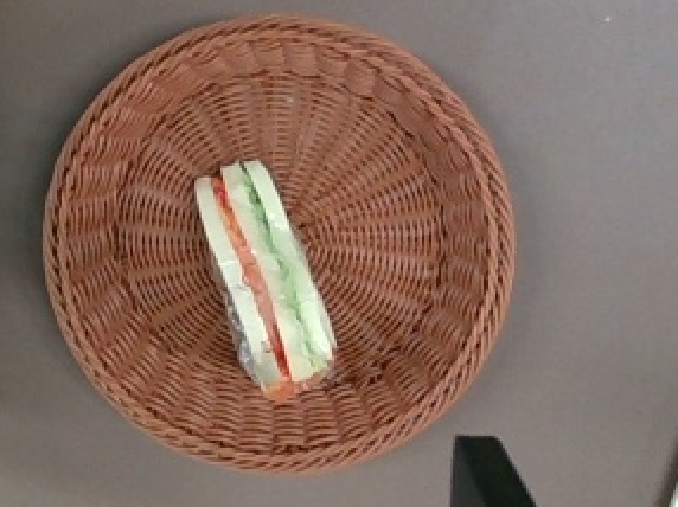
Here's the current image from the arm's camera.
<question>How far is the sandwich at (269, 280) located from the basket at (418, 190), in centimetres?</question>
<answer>12.3 centimetres</answer>
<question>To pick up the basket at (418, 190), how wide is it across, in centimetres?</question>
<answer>29.6 centimetres</answer>
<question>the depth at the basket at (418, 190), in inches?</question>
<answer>23.5 inches</answer>
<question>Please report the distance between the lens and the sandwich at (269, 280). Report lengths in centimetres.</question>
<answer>54.2 centimetres</answer>
